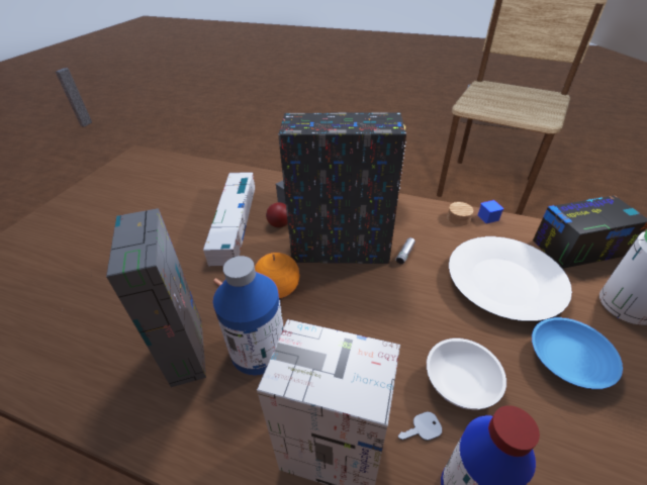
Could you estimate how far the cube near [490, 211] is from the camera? ~0.633 m.
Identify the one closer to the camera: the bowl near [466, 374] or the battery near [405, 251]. The bowl.
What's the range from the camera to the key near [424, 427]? ~0.397 m.
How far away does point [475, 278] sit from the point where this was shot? ~0.552 m.
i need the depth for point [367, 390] ~0.264 m.
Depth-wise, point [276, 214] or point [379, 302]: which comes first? Point [379, 302].
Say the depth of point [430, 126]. ~2.566 m.
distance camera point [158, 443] ~0.395 m.
